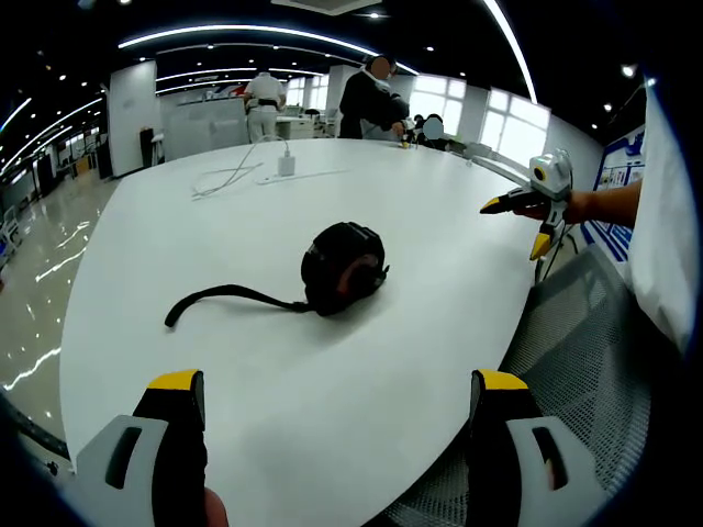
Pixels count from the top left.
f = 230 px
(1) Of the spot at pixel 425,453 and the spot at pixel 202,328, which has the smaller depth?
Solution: spot at pixel 425,453
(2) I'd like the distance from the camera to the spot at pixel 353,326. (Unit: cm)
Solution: 23.3
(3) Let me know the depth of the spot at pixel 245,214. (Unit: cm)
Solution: 38.8
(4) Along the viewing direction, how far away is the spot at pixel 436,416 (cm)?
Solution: 16.2
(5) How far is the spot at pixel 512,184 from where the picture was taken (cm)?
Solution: 125.3
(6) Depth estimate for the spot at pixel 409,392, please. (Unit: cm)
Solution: 18.0
